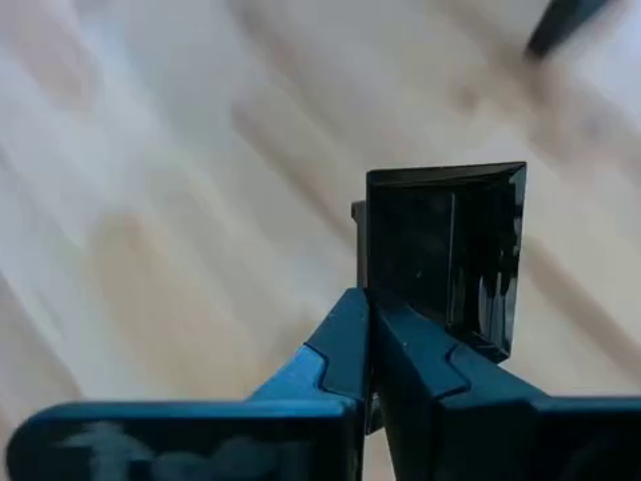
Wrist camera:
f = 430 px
[request] Which is the more distant of the small dark square dish at (446, 254) and the point at (255, 259)?
[reply] The point at (255, 259).
[request] Would the point at (441, 63) be more than 17 centimetres from the camera in this shot? (Y/N)
[reply] Y.
[request] what depth is the point at (176, 123) at
Round it. Write numbers in words.
[reply] Twenty-nine centimetres.
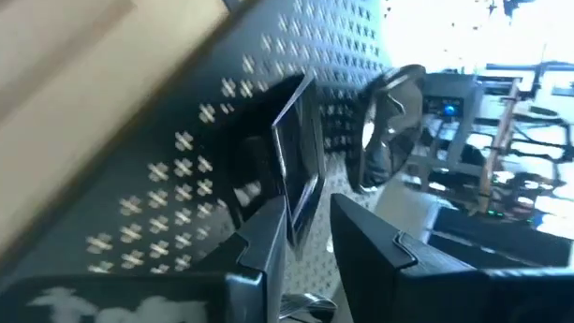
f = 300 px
[request] Which is the more distant of the square dark mini plate at (297, 169) and the point at (359, 197)?
[reply] The point at (359, 197).
[request] Would the point at (374, 249) be more than 2.9 centimetres from the camera in this shot? (Y/N)
[reply] Y.
[request] what depth is the point at (300, 83) at
Round it. Write numbers in words.
[reply] Seventeen centimetres.
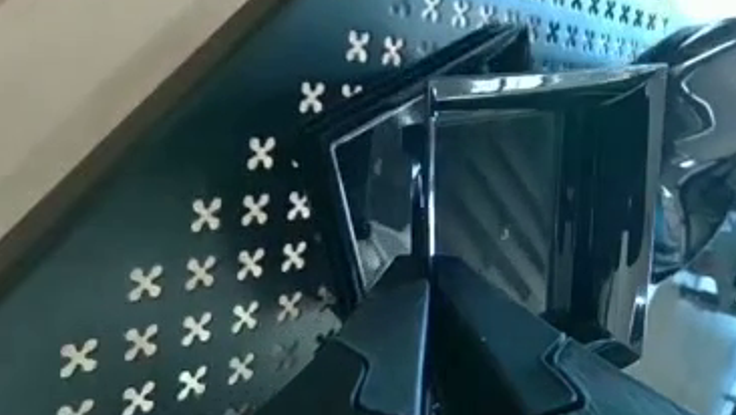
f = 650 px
[request] Which is the more distant of the rack at (222, 256) and the point at (413, 73)?
[reply] The point at (413, 73).
[request] Would the point at (700, 174) be more than 40 centimetres from the camera in this shot? (Y/N)
[reply] N.
[request] what depth is the point at (487, 3) at
Round it. Write numbers in words.
[reply] Seventeen centimetres.
